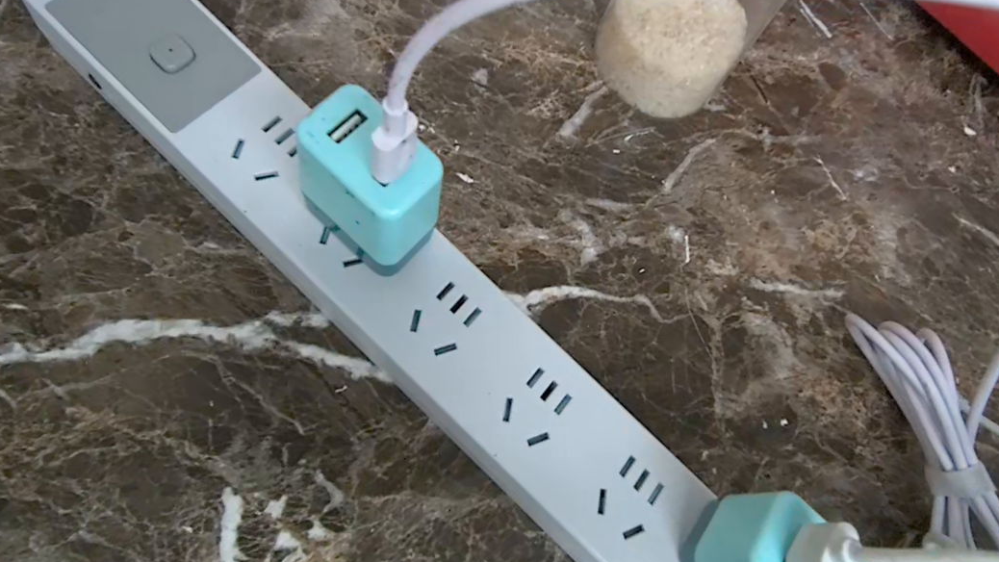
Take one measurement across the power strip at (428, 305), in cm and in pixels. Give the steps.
Physical size ≈ 4.5 cm
Edges: (374, 361), (471, 263)
Size in pixels = √((471 − 374)² + (361 − 263)²) = 138 px
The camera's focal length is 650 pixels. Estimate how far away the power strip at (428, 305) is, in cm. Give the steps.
Depth = focal length × physical size ÷ size in pixels = 650 × 4.5 ÷ 138 = 21.2 cm
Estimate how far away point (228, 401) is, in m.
0.225
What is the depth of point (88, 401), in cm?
21.5
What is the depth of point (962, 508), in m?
0.260
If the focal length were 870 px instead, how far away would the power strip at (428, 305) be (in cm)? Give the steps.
Depth = focal length × physical size ÷ size in pixels = 870 × 4.5 ÷ 138 = 28.4 cm
